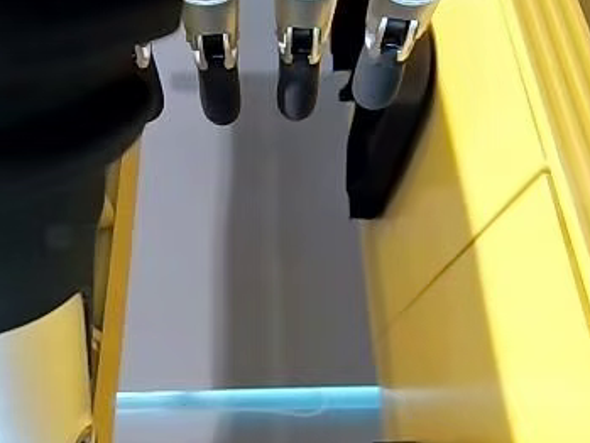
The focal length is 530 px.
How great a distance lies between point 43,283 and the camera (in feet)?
0.21

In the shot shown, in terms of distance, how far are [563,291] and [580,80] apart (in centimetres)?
10.0

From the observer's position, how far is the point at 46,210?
0.193ft

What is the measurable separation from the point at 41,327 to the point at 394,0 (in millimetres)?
112

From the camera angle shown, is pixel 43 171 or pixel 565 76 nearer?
pixel 43 171

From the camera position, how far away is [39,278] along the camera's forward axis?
0.06 meters

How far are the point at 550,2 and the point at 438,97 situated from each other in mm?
112

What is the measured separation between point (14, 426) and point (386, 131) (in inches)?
16.40

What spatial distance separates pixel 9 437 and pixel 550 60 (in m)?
0.27

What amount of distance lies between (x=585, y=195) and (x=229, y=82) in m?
0.15

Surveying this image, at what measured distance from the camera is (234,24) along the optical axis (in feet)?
0.53

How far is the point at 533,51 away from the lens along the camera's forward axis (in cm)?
26.0

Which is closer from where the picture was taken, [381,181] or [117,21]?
[117,21]

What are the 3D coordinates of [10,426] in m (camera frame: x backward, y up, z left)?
(-0.072, -0.028, 0.039)

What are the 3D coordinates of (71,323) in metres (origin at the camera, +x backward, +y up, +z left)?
(-0.071, -0.014, 0.030)

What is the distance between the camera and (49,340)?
0.07m

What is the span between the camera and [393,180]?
0.50 metres

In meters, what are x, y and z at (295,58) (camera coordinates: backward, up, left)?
(-0.172, 0.053, 0.000)

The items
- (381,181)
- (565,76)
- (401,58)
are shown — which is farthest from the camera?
(381,181)

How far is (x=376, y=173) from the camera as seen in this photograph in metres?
0.50

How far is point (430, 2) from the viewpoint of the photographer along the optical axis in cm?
13.3

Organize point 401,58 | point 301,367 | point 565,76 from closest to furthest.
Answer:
point 401,58 → point 565,76 → point 301,367
